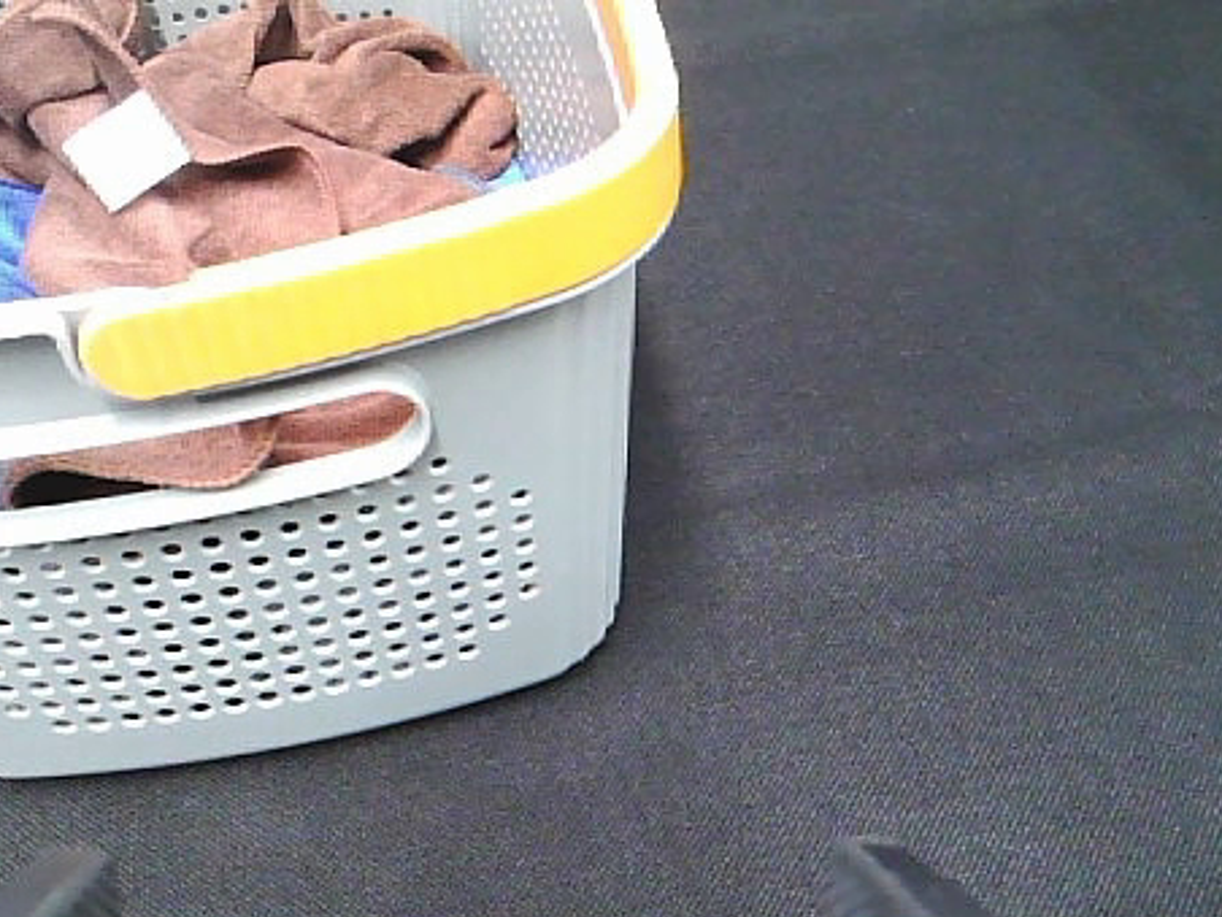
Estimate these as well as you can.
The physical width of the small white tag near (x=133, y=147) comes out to 34 millimetres.
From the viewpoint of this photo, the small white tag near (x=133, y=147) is 447 millimetres away.
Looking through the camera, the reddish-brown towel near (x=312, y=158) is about 451 millimetres away.
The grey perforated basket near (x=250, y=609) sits 371 millimetres from the camera.
